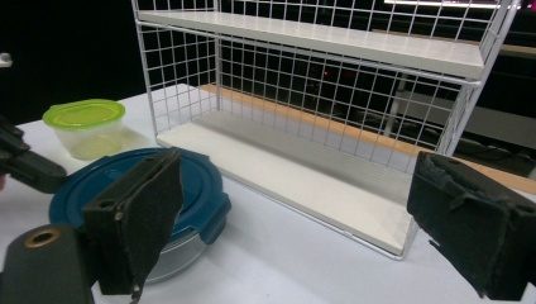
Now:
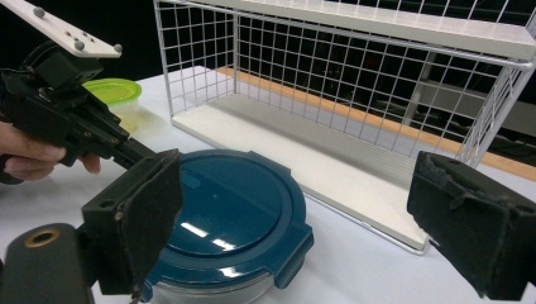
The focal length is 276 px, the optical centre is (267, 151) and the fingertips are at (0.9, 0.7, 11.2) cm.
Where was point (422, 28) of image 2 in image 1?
[388, 51]
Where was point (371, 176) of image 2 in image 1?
[351, 187]
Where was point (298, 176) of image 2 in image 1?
[281, 189]
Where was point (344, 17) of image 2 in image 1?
[318, 40]
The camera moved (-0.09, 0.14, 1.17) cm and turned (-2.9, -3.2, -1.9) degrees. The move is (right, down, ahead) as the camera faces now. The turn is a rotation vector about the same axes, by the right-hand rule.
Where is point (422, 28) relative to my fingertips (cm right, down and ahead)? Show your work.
Match in image 1: (388, 51)
Lens distortion: small
With the camera's turn undone = (388, 51) rotated by (2.9, 3.2, 1.9) degrees = (413, 36)
Shift in x = 413 - 422 = -9 px, too small to triangulate
Estimated depth ~ 19.8 cm
Right of the camera ~ 11.3 cm
Down from the camera ~ -8.9 cm
From the fingertips = (right, down, depth) - fingertips = (11.3, -8.9, 19.8) - (0.9, 0.7, 11.2) = (10.4, -9.6, 8.6) cm
Would closing now pinch that exact spot? no
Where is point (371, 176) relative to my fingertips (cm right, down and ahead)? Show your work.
Match in image 1: (351, 187)
Lens distortion: small
With the camera's turn undone = (351, 187) rotated by (2.9, 3.2, 1.9) degrees = (367, 176)
Shift in x = 367 - 371 = -4 px, too small to triangulate
Estimated depth ~ 35.0 cm
Right of the camera = (x - centre x) * depth / focal length = (371 - 267) * 35.0 / 276 = 13.2 cm
Down from the camera = (y - centre y) * depth / focal length = (176 - 151) * 35.0 / 276 = 3.2 cm
From the fingertips = (right, down, depth) - fingertips = (13.2, 3.2, 35.0) - (0.9, 0.7, 11.2) = (12.3, 2.5, 23.8) cm
Would closing now pinch that exact spot? no
